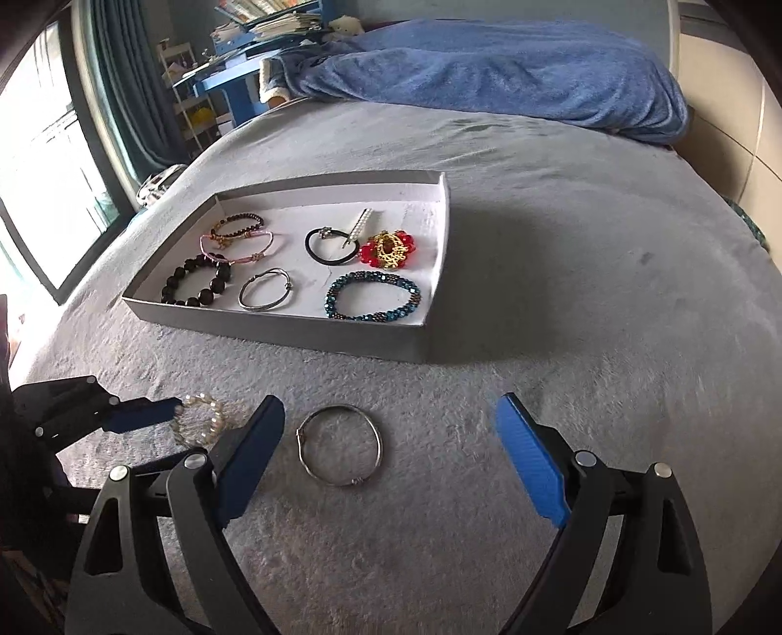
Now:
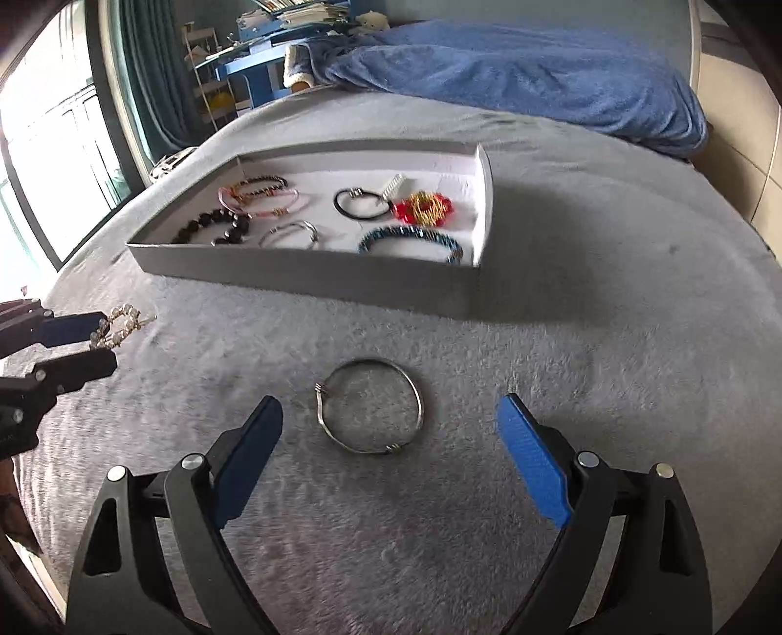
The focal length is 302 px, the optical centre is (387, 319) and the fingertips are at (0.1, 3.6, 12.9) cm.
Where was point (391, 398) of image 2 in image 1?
[356, 439]
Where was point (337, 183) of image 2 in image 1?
[309, 220]
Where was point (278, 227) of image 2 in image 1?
[256, 275]
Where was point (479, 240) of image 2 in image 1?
[434, 283]
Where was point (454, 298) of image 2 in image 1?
[409, 347]
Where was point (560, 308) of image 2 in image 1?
[516, 343]
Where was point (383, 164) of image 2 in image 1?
[353, 196]
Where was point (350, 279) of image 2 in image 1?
[319, 334]
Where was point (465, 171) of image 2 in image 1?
[430, 199]
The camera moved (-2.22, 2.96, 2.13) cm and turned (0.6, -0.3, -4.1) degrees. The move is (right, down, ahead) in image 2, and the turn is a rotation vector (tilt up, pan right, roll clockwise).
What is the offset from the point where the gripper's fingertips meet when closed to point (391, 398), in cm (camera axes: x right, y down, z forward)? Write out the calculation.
In image 1: (356, 439)
Lens distortion: too large to triangulate
Estimated depth ≈ 12.9 cm
Right of the camera = (x − centre x) × depth / focal length = (391 − 387) × 12.9 / 302 = 0.2 cm
Down from the camera = (y − centre y) × depth / focal length = (398 − 319) × 12.9 / 302 = 3.4 cm
From the fingertips = (right, down, depth) − fingertips = (0.2, 3.4, 12.9) − (0.1, 3.6, 12.9) = (0.1, -0.2, 0.0) cm
Would the fingertips close on that exact spot? yes
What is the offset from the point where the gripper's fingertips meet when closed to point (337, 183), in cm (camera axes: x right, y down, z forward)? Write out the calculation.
In image 1: (309, 220)
Lens distortion: too large to triangulate
Estimated depth ≈ 27.3 cm
Right of the camera ≈ -4.9 cm
Down from the camera ≈ -13.5 cm
From the fingertips = (right, down, depth) − fingertips = (-4.9, -13.5, 27.3) − (0.1, 3.6, 12.9) = (-5.0, -17.1, 14.4) cm
Would the fingertips close on that exact spot? no
